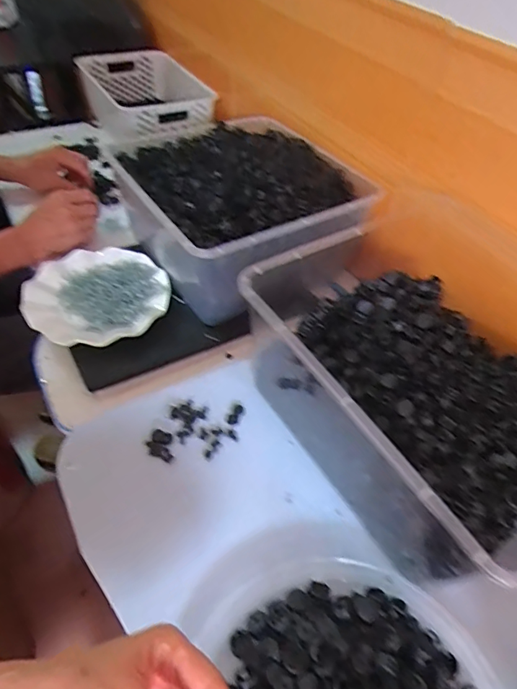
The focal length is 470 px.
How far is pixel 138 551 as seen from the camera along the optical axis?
39.1 cm

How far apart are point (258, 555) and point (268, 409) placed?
0.145 m

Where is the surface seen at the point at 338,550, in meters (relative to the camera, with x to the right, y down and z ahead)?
(0.068, 0.175, 0.398)

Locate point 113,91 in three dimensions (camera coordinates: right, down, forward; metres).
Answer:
(-0.338, -0.591, 1.098)

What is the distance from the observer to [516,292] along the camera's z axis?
0.543 meters

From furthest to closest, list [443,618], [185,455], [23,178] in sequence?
[23,178]
[185,455]
[443,618]

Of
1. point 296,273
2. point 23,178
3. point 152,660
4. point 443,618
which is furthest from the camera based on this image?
point 23,178

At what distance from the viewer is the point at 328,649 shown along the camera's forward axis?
0.331 meters

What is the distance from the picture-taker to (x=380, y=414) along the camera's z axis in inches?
17.91

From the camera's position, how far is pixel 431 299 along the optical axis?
544 mm

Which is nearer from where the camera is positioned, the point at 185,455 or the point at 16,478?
the point at 185,455

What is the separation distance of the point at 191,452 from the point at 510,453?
0.944 feet

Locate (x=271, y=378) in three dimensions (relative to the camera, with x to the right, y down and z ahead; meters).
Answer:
(0.014, 0.036, 0.500)

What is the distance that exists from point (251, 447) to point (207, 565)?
115mm

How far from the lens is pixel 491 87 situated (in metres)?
0.472

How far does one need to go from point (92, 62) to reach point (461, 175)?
0.889m

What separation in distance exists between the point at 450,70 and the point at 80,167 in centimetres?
65.4

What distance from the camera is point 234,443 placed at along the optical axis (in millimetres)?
460

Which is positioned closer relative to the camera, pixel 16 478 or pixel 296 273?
pixel 296 273

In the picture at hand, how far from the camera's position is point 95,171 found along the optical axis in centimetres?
87.7

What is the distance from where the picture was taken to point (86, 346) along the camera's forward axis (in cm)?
56.1

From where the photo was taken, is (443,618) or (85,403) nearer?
(443,618)

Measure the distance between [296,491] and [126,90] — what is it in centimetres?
106.6
